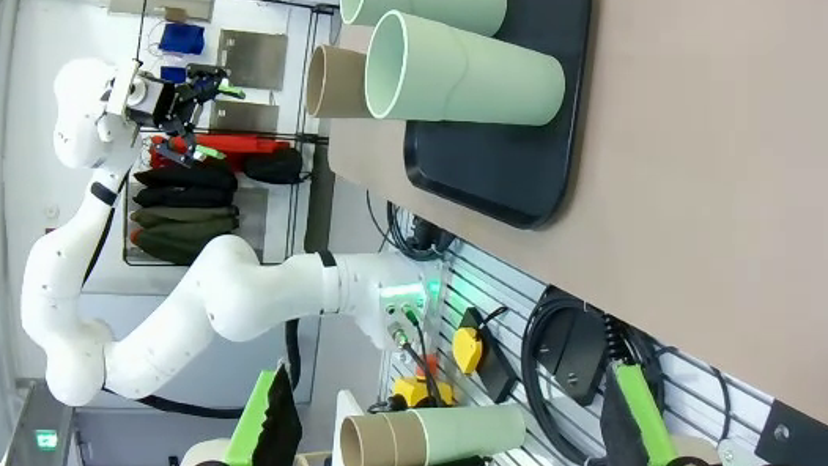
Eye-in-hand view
Taking its longest dimension, the cups measures about 17 cm.
The cups measures 8 cm across.
The cups is at a depth of 43 cm.
